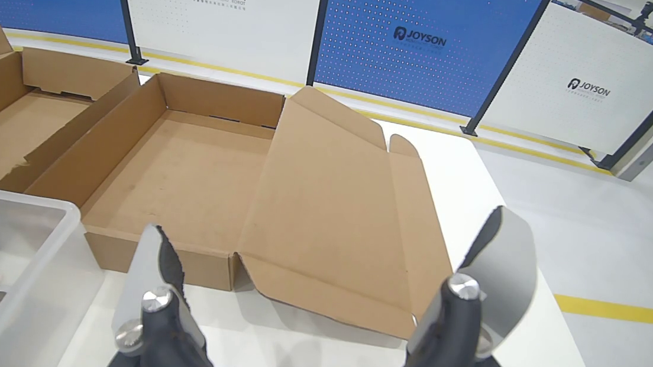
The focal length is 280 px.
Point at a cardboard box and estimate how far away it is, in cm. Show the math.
Position in the image: (329, 221)
Edges: (72, 145), (441, 232)
Size in pixels = √((441 − 72)² + (232 − 145)²) = 379 px
True size ≈ 48.2 cm
Distance from the camera = focal length × true size / size in pixels = 280 × 48.2 / 379 = 35.6 cm
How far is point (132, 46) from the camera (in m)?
2.250
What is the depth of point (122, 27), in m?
2.167
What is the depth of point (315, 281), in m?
0.271
